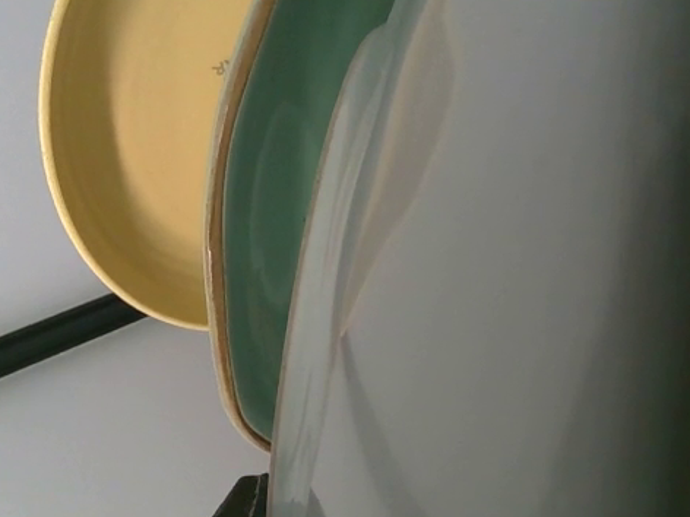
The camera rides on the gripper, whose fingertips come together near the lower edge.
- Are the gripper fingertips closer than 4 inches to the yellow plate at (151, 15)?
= No
